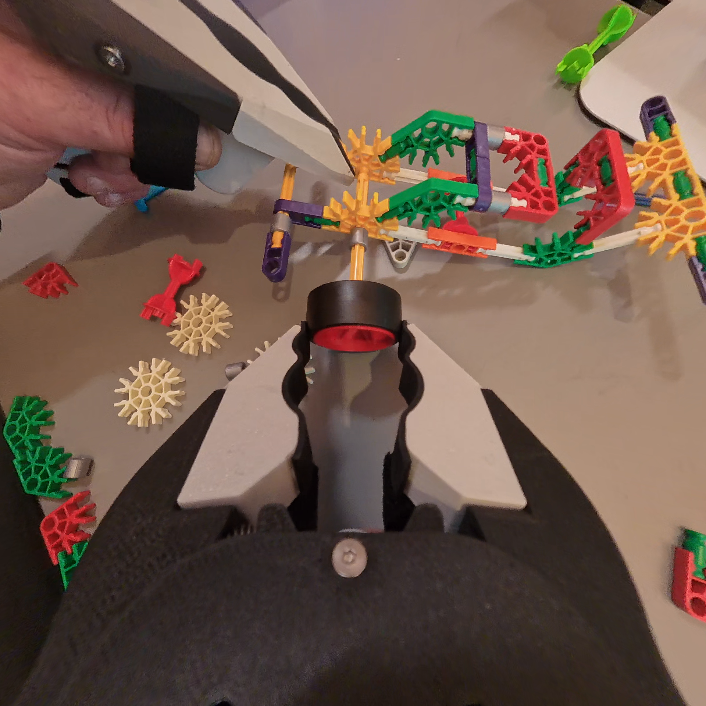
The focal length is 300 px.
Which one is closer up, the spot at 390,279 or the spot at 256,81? The spot at 256,81
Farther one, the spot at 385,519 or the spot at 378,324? The spot at 385,519
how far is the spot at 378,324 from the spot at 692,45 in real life 29.8 centimeters
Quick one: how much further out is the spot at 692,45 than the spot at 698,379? 4.9 centimeters
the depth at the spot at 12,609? 13.1 centimeters
